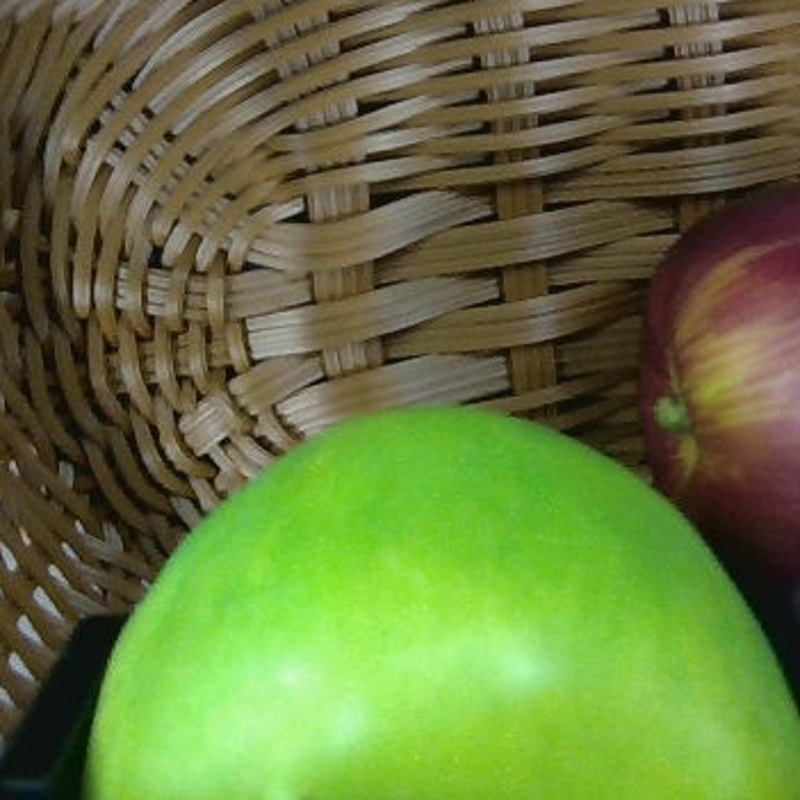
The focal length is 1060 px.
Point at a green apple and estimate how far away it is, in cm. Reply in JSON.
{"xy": [450, 609], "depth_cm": 11.3}
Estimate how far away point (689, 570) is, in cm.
12.5
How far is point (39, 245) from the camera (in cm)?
18.6
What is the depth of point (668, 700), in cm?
11.1
